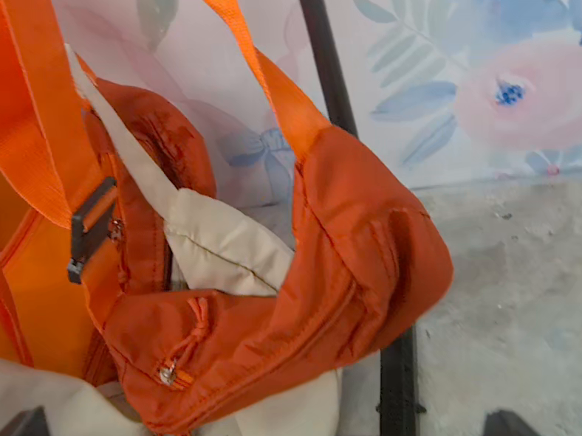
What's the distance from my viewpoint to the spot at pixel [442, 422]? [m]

Approx. 0.40 m

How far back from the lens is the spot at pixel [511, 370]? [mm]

Approx. 407 mm

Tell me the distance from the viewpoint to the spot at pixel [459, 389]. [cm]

Approx. 41 cm

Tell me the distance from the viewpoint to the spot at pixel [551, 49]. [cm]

Approx. 45 cm

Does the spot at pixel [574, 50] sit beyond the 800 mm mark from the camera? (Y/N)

N

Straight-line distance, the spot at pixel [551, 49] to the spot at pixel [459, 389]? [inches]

Approx. 11 in

